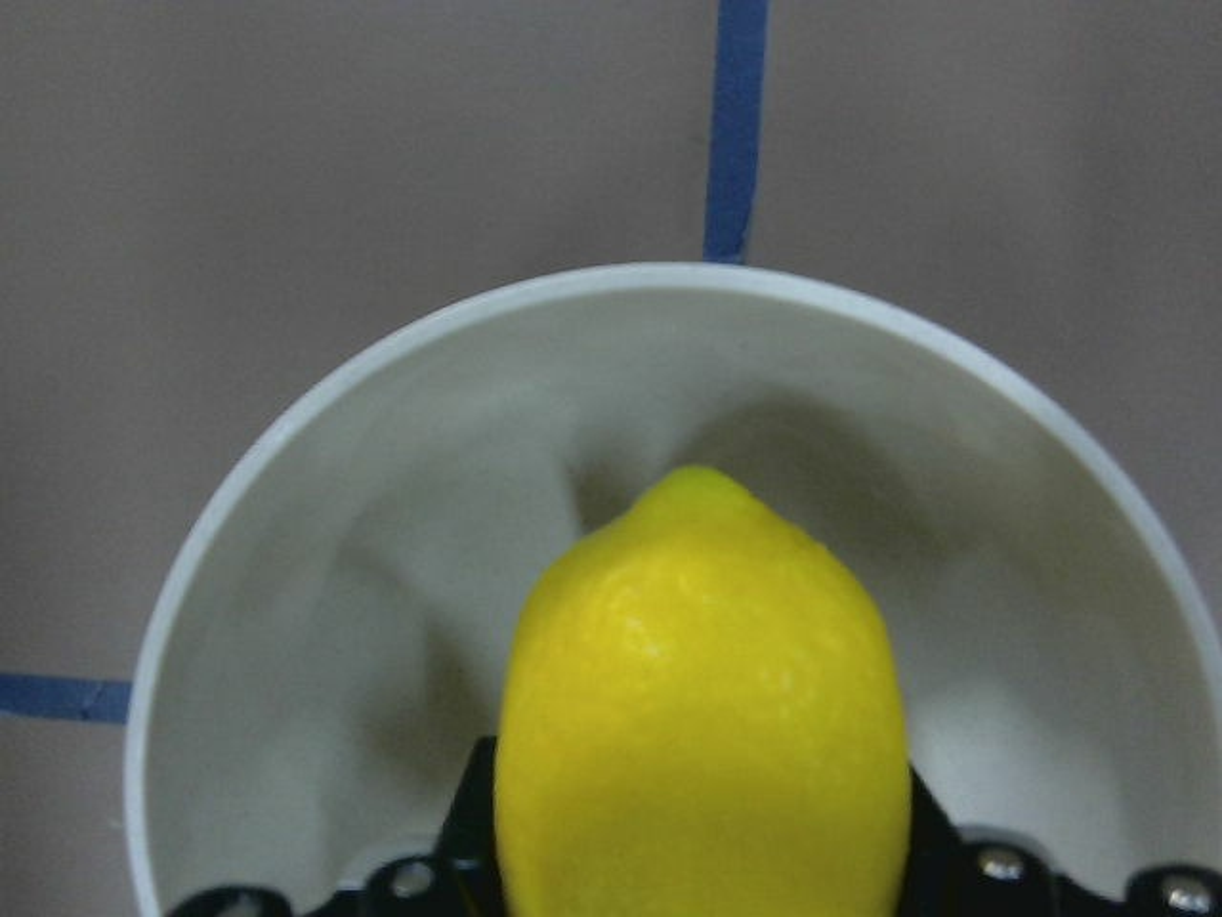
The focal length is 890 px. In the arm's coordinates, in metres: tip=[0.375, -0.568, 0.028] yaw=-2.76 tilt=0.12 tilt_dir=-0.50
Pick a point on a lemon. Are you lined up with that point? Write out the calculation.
Lemon: at (697, 709)
Going straight down, the gripper lands at: (681, 724)
Gap right in the image ≈ 0.003 m
Gap up in the image ≈ 0.027 m
Image right, in the arm's axes = (cos(yaw), sin(yaw)) = (cos(-2.76), sin(-2.76)) = (-0.928, -0.372)
Image up, in the arm's axes = (-sin(yaw), cos(yaw)) = (0.372, -0.928)
Move = gap right × image right + gap up × image up = 0.003 × (-0.928, -0.372) + 0.027 × (0.372, -0.928) = (0.007, -0.026) m
New position = tip + move = (0.375, -0.568) + (0.007, -0.026) = (0.382, -0.594) m
Distance to move = √(0.007² + (-0.026)²) = 0.027 m
Lined up (within 0.02 m)? 0.027 ≥ 0.02, so no
